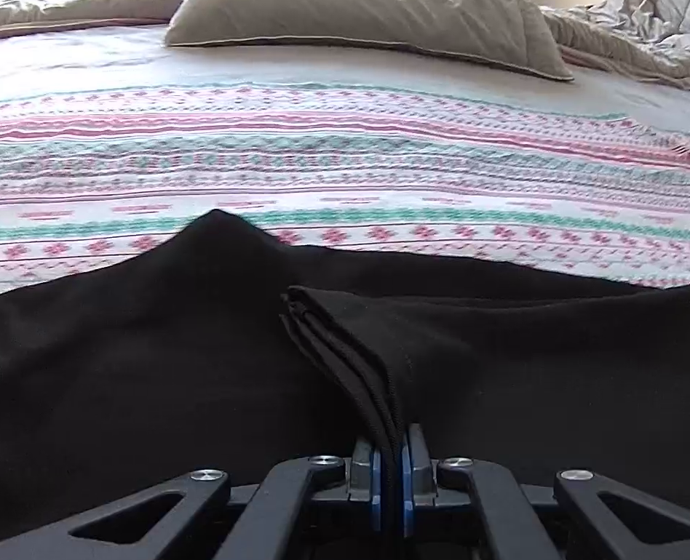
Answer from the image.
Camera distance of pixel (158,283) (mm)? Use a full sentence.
The range from the camera to pixel (158,283) is 210 millimeters.
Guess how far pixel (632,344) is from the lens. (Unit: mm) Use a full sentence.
From where the picture was taken, pixel (632,344) is about 221 millimeters away.
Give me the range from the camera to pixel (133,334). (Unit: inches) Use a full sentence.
From where the picture was taken, pixel (133,334) is about 7.7 inches away.
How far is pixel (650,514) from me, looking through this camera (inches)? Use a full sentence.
The z-distance from the camera to pixel (650,514) is 3.0 inches.
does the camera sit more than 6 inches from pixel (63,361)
yes
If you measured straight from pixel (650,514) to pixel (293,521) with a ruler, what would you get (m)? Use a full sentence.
The actual distance between pixel (650,514) and pixel (293,521) is close to 0.061 meters.
